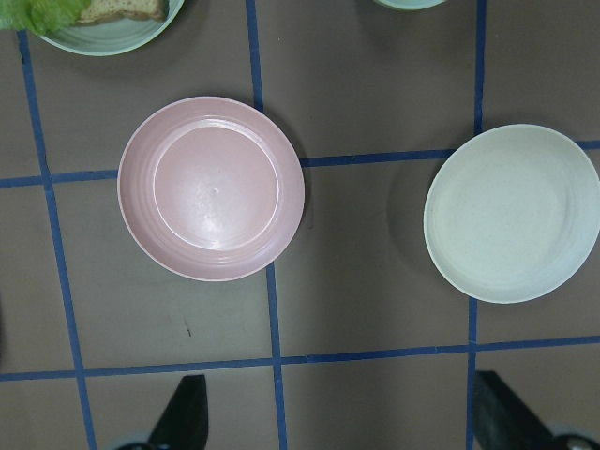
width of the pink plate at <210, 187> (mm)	206
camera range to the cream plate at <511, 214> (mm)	504
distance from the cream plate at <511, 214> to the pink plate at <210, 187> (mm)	346
